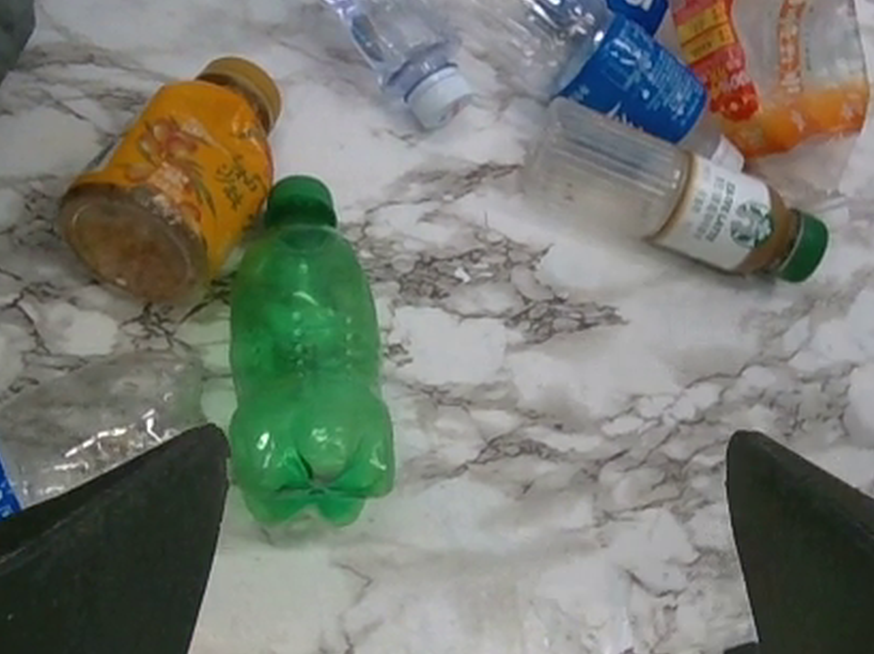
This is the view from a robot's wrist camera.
- To get the green bottle seen at [308, 428] sharp after focusing on the white cap seen at [437, 99], would the focus have to move farther out?
- no
- Would you disagree or agree that, from the camera's view, the green bottle seen at [308, 428] is not on the gripper's right?
- agree
